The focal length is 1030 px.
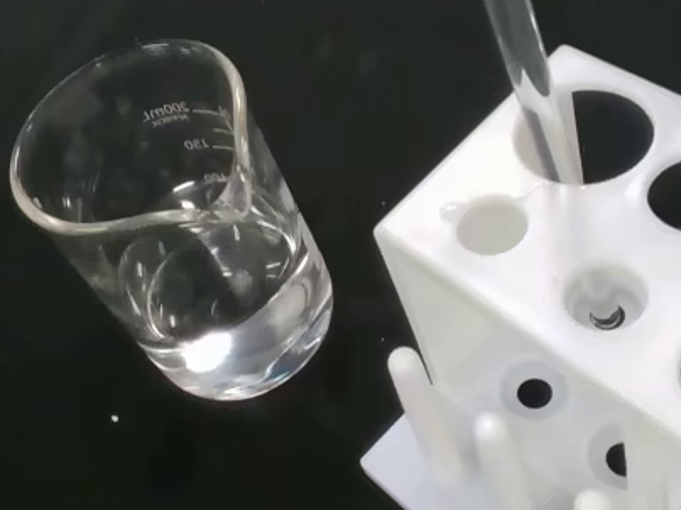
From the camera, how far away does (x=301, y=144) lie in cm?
39.1

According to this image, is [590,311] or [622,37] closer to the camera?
[590,311]

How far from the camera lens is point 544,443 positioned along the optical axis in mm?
296

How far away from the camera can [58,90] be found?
0.29 meters

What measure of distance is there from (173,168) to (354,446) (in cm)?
10.4

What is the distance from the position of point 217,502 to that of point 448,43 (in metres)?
0.20

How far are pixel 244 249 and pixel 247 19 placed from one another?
188 millimetres

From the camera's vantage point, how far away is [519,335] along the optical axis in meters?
0.23

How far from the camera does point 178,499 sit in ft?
1.05

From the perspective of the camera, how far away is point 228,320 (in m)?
0.30

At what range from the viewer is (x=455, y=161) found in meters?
0.25

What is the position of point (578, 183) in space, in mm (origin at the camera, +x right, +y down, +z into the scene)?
(55, -17, 243)

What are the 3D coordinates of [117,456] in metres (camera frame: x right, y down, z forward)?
(-0.072, 0.065, 0.335)

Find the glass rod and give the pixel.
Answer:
(514, 12)

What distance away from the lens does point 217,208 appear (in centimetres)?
25.9

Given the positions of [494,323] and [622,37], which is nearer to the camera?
[494,323]

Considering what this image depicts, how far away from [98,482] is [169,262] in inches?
3.82

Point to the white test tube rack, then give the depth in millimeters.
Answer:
(480, 299), 229 millimeters

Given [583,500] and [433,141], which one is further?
[433,141]
